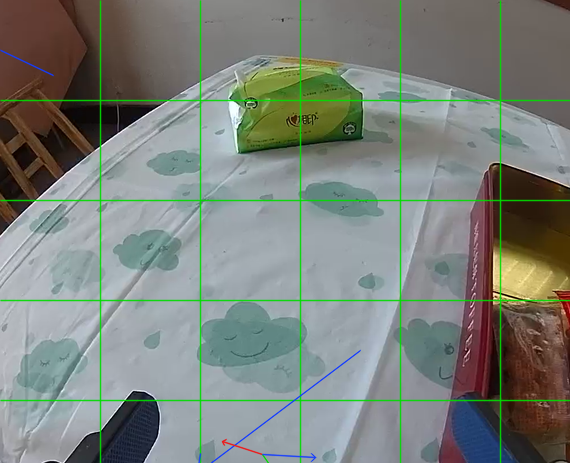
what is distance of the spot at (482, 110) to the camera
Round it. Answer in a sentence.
In camera coordinates, the spot at (482, 110) has a depth of 45 centimeters.

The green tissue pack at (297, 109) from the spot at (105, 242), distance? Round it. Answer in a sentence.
Measured point to point, the green tissue pack at (297, 109) and the spot at (105, 242) are 22 centimeters apart.

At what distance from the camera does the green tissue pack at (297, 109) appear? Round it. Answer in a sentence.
Seen from the camera, the green tissue pack at (297, 109) lies at a depth of 34 centimeters.

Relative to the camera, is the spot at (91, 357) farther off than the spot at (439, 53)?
No.

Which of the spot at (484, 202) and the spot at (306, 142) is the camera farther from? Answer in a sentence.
Of the spot at (484, 202) and the spot at (306, 142), the more distant from the viewpoint is the spot at (306, 142).

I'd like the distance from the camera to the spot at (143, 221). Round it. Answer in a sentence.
From the lens, the spot at (143, 221) is about 30 centimeters away.

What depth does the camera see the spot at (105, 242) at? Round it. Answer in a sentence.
The camera's distance to the spot at (105, 242) comes out to 29 centimeters.

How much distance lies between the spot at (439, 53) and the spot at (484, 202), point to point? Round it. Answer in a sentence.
A straight line from the spot at (439, 53) to the spot at (484, 202) would be 104 centimeters long.

